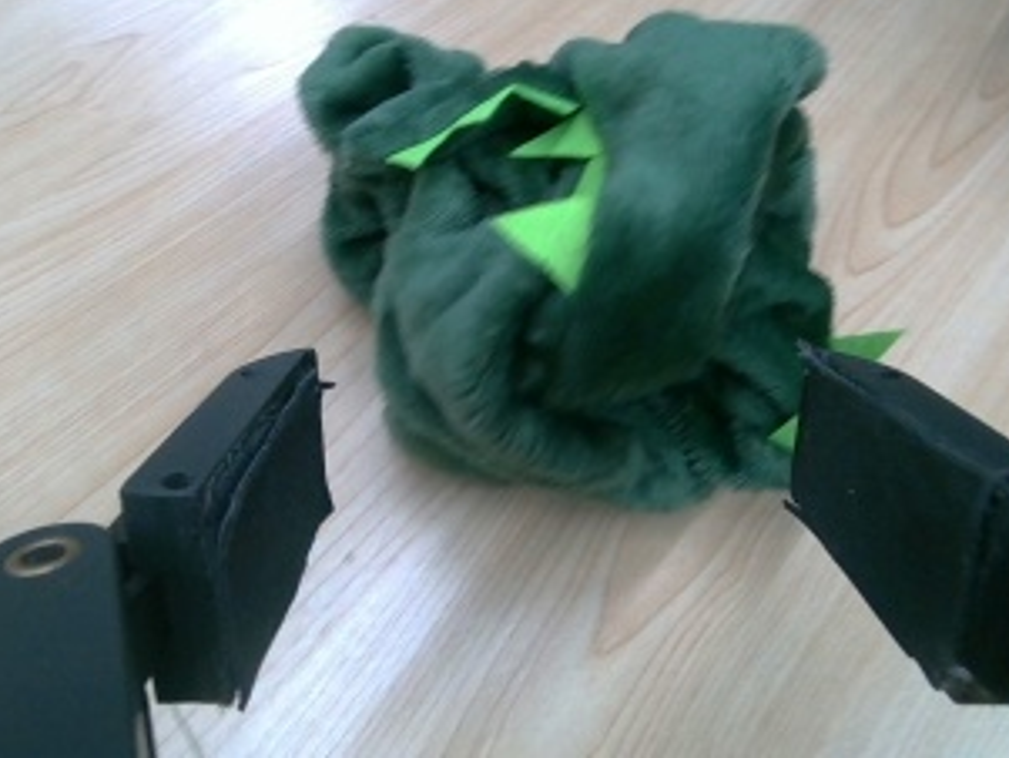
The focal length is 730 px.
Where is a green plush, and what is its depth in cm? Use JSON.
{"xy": [588, 360], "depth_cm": 15.2}
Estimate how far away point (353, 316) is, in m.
0.230
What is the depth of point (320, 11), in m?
0.301
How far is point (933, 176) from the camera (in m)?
0.268
